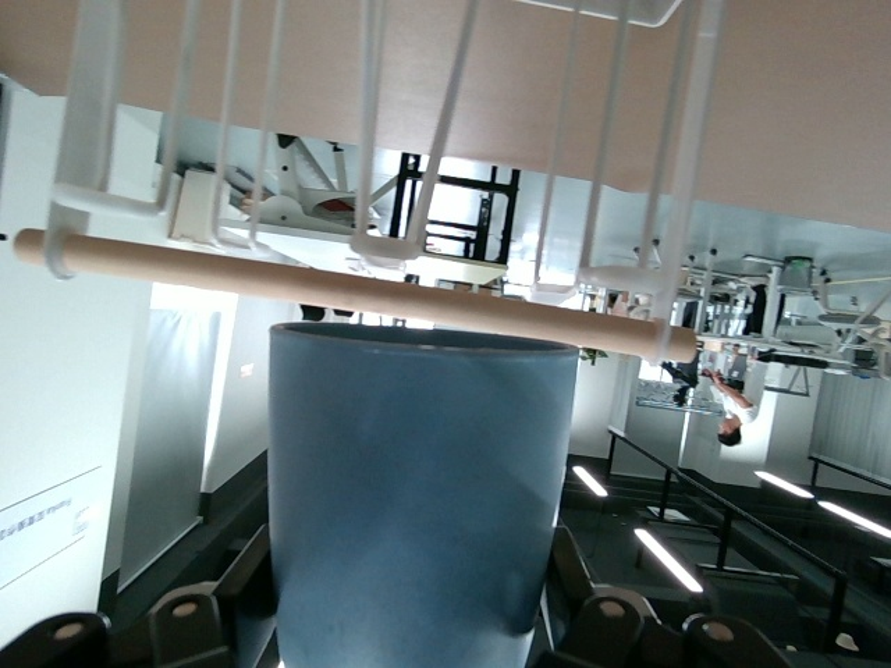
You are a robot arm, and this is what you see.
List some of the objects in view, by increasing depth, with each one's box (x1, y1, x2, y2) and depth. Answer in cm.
- white wire rack: [15, 0, 724, 359]; 18.7 cm
- wooden dowel: [14, 230, 696, 360]; 19.5 cm

